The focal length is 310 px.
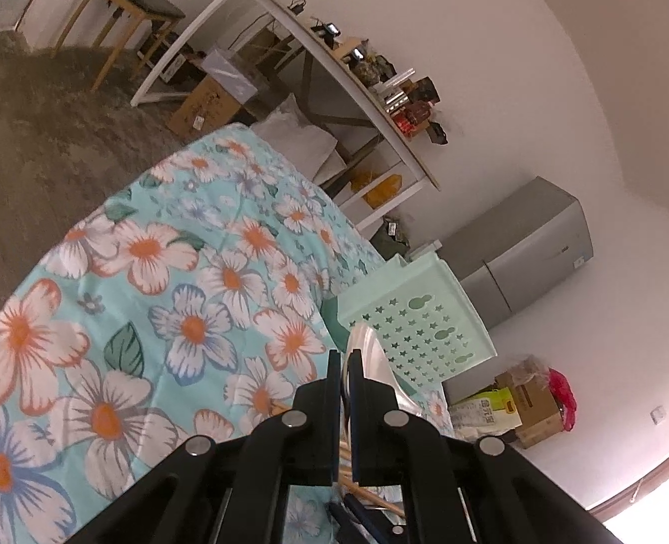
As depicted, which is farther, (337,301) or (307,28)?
(307,28)

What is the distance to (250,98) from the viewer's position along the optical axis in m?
1.14

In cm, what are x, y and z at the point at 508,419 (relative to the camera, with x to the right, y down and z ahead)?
(93.8, 79.1, 132.5)

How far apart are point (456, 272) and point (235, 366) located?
7.163 ft

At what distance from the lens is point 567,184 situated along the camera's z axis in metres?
2.17

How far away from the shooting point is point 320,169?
1.64m

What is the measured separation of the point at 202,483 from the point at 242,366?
0.486ft

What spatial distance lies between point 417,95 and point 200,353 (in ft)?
6.38

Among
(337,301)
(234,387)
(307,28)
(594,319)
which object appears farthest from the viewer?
(594,319)

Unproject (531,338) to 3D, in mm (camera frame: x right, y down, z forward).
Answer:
(1512, 497, 1977)

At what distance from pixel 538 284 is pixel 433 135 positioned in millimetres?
1391

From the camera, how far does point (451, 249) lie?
2.36 m

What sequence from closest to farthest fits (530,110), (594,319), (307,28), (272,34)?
(307,28) → (272,34) → (594,319) → (530,110)

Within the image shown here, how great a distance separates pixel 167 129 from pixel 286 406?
1386mm

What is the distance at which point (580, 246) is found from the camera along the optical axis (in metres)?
1.81

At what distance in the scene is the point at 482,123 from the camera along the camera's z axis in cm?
201.8

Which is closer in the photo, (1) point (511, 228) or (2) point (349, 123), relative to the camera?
(2) point (349, 123)

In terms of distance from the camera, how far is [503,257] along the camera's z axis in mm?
1932

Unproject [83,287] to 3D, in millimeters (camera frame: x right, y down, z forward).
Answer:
(-141, 7, 130)

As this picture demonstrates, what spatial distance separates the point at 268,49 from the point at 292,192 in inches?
62.47

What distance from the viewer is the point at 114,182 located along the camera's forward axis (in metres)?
0.75

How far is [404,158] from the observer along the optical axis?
1057 mm

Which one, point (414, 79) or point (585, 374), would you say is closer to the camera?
point (585, 374)
